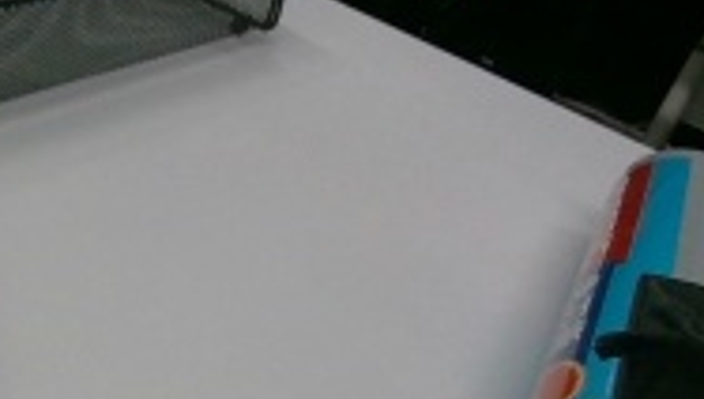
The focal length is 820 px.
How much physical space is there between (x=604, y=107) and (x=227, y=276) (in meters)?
1.824

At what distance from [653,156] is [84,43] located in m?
0.277

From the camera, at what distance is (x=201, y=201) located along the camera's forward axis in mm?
361

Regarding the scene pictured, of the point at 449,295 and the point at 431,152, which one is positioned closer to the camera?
the point at 449,295

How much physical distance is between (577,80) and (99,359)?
1902mm

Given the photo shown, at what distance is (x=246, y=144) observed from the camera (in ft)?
1.365

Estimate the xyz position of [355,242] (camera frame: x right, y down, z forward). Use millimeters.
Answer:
(1, 20, 371)

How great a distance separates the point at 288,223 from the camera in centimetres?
36.7

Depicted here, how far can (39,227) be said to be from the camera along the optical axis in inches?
12.27

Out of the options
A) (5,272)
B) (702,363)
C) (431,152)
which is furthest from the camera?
(431,152)

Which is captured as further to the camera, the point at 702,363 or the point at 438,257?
the point at 438,257

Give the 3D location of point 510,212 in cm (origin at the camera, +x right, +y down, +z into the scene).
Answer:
(7.8, 0.8, 43.8)

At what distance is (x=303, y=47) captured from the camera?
1.781 feet

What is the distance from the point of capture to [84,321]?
0.276m

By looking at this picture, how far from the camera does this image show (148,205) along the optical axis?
0.347 metres

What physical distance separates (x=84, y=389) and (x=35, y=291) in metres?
0.050

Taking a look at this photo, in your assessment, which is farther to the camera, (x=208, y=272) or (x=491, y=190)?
(x=491, y=190)

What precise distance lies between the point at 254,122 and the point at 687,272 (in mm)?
223

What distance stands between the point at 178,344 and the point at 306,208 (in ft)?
0.385

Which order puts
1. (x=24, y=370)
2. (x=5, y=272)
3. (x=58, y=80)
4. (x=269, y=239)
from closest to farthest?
(x=24, y=370) < (x=5, y=272) < (x=269, y=239) < (x=58, y=80)

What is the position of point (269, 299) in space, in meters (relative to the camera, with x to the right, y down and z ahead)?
(-0.033, 0.039, 0.319)

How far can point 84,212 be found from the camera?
1.078 ft

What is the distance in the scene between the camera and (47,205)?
32.6 cm
